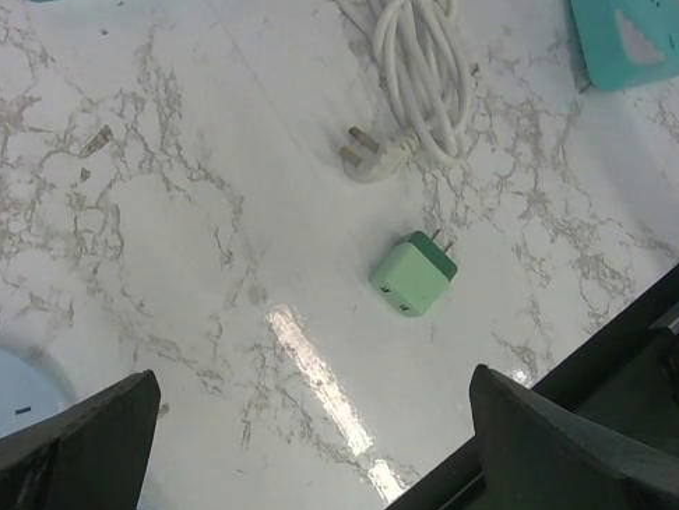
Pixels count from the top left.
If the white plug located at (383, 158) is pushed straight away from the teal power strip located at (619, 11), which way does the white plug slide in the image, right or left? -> left
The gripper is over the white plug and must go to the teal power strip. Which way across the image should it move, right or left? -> right
